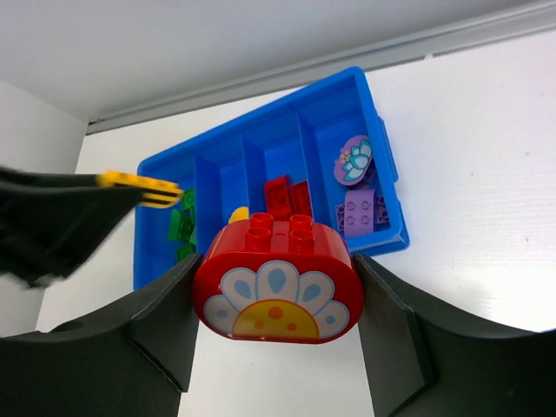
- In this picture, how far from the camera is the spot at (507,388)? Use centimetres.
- 5.2 centimetres
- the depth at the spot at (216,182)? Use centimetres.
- 52.0 centimetres
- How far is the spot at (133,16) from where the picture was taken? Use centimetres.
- 50.4 centimetres
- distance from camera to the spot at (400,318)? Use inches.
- 3.4 inches
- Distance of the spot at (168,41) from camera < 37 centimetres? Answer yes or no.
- no
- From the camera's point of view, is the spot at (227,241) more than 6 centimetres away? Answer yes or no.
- yes
